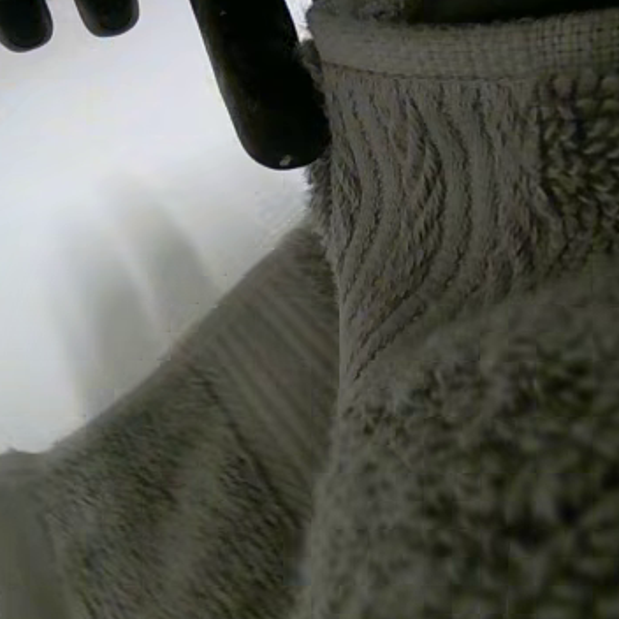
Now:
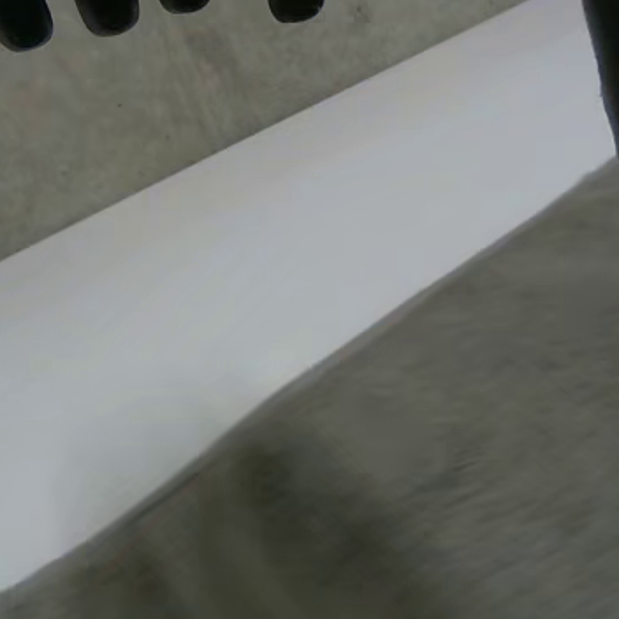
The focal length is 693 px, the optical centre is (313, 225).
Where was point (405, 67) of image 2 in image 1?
out of view
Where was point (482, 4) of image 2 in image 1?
out of view
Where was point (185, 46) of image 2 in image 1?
out of view
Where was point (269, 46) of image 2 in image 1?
out of view
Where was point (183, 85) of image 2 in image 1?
out of view
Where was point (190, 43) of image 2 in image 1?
out of view
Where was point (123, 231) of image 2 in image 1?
out of view
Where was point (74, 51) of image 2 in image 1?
out of view
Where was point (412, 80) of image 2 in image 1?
out of view
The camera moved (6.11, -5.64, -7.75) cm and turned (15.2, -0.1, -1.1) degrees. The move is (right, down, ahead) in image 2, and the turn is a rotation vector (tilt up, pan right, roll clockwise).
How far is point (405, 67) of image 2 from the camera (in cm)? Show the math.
Match in image 1: out of view, so can't triangulate
Depth ≈ 79.6 cm
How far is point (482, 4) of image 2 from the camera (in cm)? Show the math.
Match in image 1: out of view, so can't triangulate
Depth ≈ 86.3 cm
